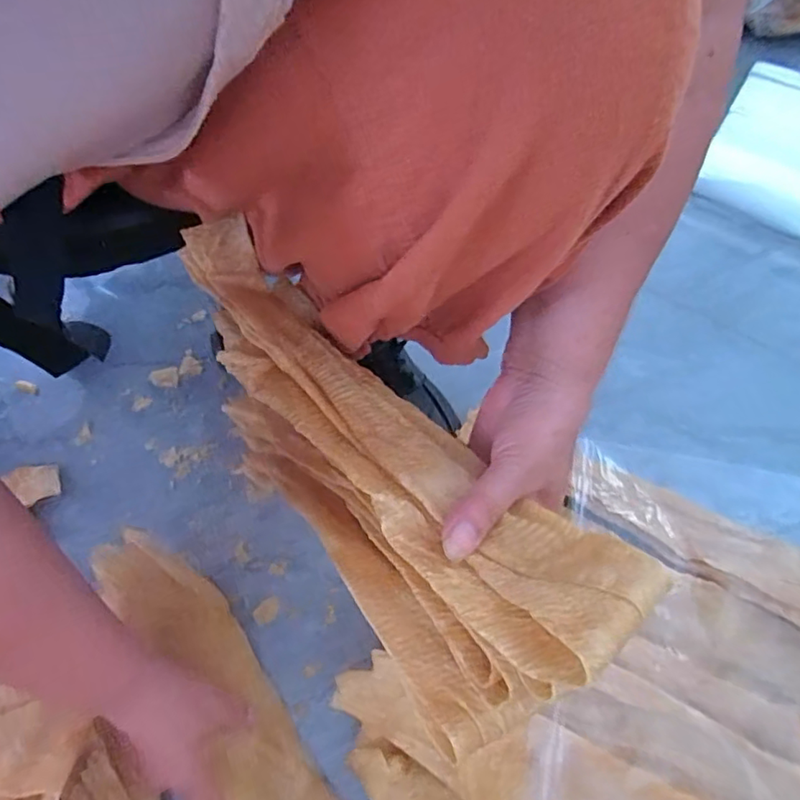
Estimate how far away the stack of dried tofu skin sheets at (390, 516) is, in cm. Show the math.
Endpoints: (182, 252), (637, 627)
Physical size: about 35.4 cm
Size in pixels = sqrt((637 - 182)^2 + (627 - 252)^2) = 590 px
Focal length: about 560 px
Distance = focal length * physical size / size in pixels = 560 * 35.4 / 590 = 33.6 cm
